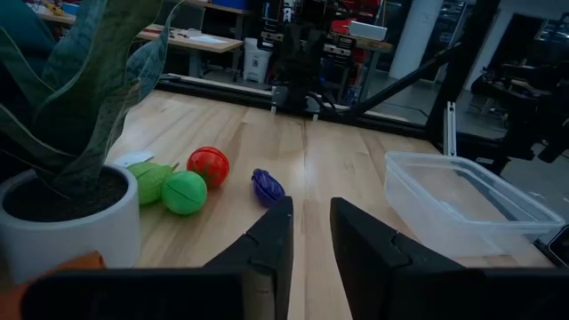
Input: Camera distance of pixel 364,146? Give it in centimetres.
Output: Somewhere near 64.2 cm.
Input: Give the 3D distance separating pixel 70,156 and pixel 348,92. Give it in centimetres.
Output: Estimated: 342.2 cm.
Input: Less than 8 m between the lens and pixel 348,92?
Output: yes
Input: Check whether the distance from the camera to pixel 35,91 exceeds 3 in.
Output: yes
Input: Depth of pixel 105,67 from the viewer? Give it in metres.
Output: Looks like 0.163 m.
